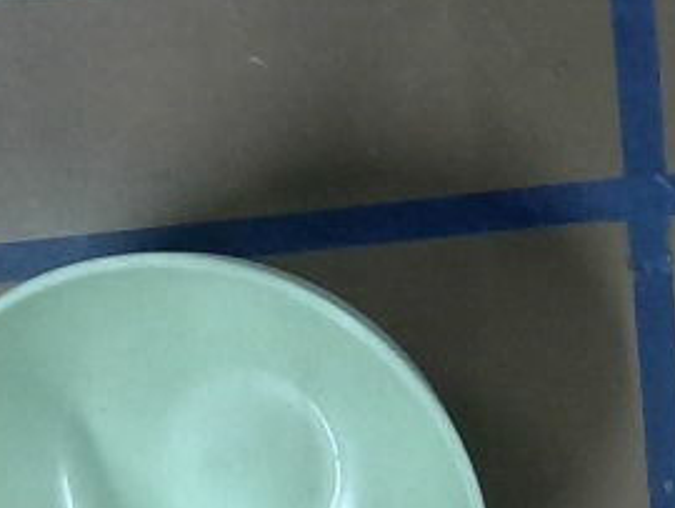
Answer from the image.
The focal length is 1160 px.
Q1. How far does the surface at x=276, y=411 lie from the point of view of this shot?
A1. About 294mm

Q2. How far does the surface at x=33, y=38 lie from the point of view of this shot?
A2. About 290mm

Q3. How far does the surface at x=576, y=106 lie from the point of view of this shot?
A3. About 274mm

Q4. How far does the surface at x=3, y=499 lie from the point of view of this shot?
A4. About 290mm

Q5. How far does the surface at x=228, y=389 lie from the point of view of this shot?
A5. About 294mm

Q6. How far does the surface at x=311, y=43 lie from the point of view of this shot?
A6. About 280mm

